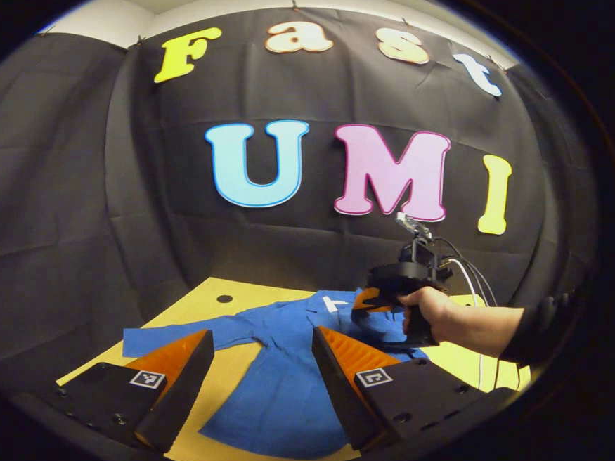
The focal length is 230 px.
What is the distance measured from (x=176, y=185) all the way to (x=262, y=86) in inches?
19.43

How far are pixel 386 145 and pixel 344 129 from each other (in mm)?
133

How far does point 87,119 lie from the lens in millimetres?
443

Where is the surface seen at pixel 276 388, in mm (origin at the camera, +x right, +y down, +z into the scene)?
(-40, 366, 349)

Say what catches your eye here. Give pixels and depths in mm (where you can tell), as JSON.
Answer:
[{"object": "blue jacket", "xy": [289, 391], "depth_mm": 351}, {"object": "cable", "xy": [468, 275]}, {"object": "yellow table", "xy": [232, 369], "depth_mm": 390}]

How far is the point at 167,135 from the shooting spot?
2.037 feet

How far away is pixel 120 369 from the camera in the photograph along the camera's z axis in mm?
54

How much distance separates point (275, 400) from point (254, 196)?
633mm

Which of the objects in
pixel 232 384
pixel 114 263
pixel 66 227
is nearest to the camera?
pixel 232 384

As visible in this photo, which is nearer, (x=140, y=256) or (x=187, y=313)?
(x=187, y=313)

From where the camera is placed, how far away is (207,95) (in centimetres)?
56.8

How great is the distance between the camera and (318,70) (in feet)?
1.734

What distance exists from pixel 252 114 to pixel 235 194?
30.1 centimetres

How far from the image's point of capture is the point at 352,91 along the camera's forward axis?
546 millimetres

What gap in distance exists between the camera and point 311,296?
0.744 meters

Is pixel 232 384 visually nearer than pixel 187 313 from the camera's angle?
Yes

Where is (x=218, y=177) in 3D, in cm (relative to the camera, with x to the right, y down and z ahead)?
(-28.1, -19.9, 66.9)

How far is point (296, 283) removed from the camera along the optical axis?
0.788 m
